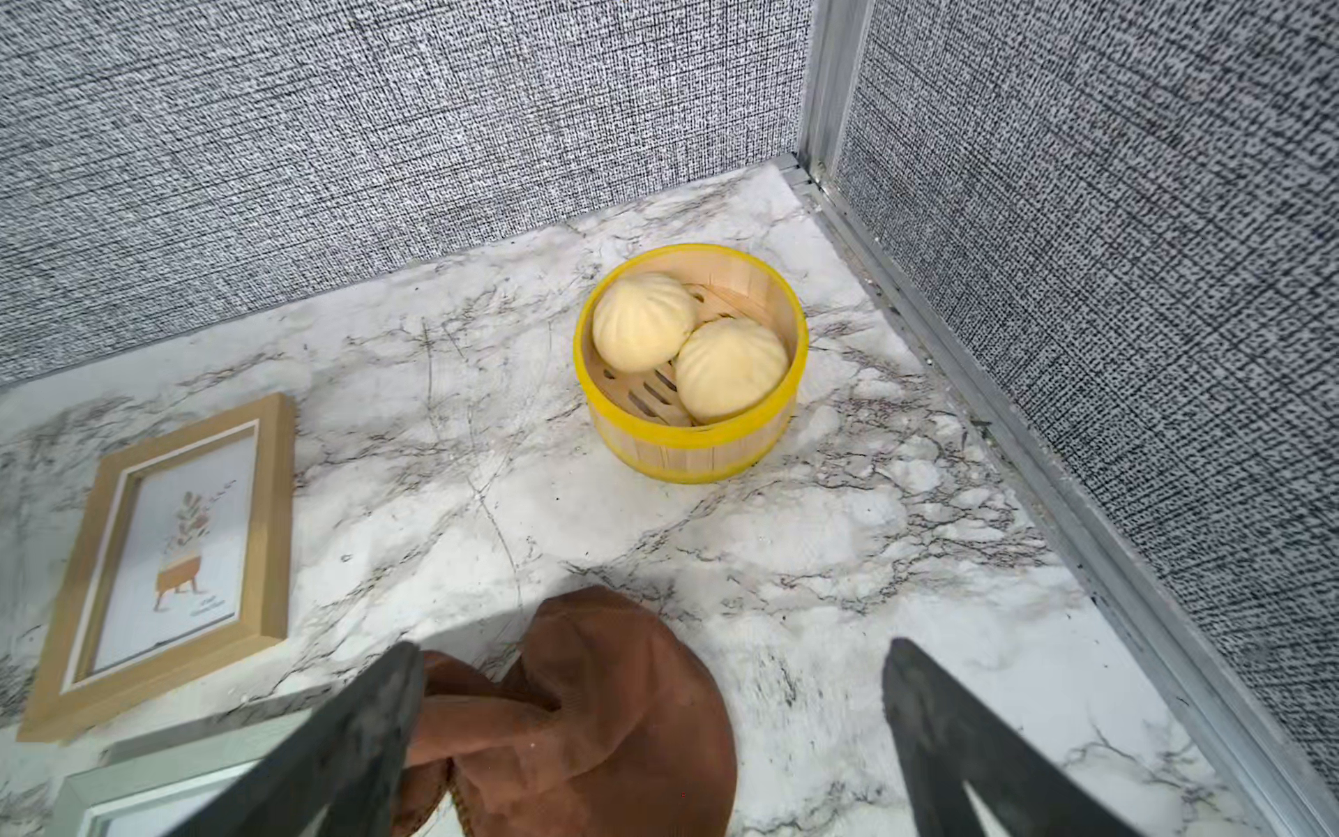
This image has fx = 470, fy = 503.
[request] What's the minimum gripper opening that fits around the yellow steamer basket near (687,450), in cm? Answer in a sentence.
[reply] Side to side, the width of the yellow steamer basket near (687,450) is about 15.6 cm.
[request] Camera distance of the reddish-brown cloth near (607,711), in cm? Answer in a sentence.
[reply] Seen from the camera, the reddish-brown cloth near (607,711) lies at a depth of 22.8 cm.
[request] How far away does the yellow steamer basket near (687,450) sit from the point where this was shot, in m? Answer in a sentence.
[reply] In camera coordinates, the yellow steamer basket near (687,450) has a depth of 0.293 m.
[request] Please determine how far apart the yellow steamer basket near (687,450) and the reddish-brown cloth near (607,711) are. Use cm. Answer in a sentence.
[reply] Measured in 3D, the distance from the yellow steamer basket near (687,450) to the reddish-brown cloth near (607,711) is 13.8 cm.
